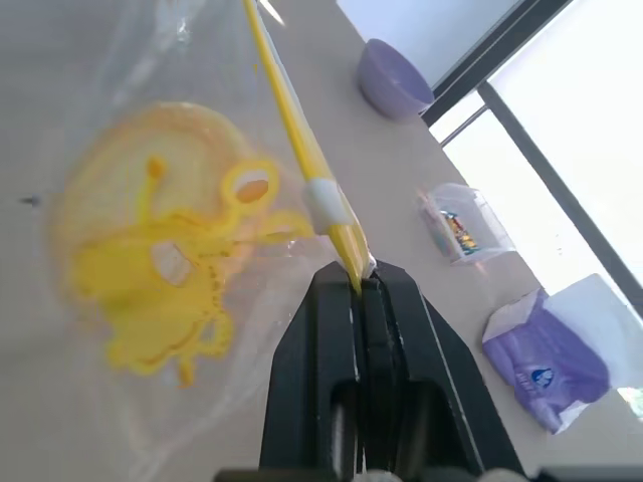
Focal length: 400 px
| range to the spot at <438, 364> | 0.062 meters. |
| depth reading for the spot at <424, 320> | 0.069 meters. |
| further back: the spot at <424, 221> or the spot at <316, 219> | The spot at <424, 221>. |
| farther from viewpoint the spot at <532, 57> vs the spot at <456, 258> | The spot at <532, 57>. |
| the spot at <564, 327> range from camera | 0.397 meters. |
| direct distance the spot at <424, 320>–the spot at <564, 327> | 0.408 meters. |
